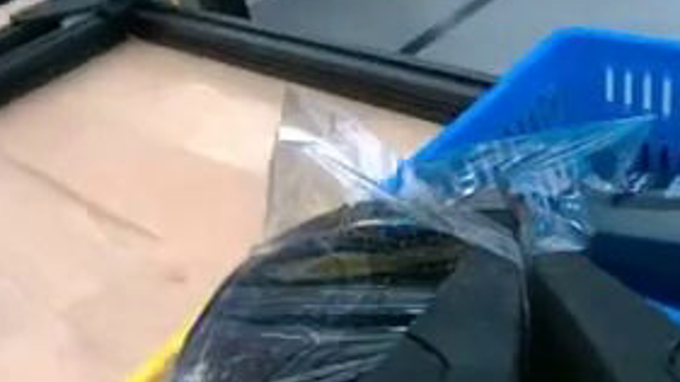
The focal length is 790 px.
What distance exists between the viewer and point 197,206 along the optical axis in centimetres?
34.0

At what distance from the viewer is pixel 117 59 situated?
19.48 inches

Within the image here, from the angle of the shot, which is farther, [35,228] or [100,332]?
[35,228]

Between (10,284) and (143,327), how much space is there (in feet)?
0.244

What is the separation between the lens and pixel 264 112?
1.283 ft

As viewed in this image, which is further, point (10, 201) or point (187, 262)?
point (10, 201)

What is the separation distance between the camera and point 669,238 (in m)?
0.203

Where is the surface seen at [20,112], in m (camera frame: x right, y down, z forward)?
(-0.176, -0.045, 0.462)

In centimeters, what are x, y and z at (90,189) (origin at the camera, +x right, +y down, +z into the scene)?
(-11.1, -0.1, 37.2)

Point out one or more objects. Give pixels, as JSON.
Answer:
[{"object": "dark grey wrapped disc", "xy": [320, 301]}]

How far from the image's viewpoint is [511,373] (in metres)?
0.069

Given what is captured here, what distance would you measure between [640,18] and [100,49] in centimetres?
161.8

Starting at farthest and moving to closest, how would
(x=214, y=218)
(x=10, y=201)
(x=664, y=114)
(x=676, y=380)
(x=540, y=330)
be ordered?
(x=10, y=201) > (x=214, y=218) > (x=664, y=114) > (x=540, y=330) > (x=676, y=380)

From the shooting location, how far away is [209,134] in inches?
15.30

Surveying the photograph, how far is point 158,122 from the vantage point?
0.411m

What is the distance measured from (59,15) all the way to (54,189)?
19.0 cm

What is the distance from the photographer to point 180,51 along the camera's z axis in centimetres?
48.0

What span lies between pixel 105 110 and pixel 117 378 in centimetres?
20.4
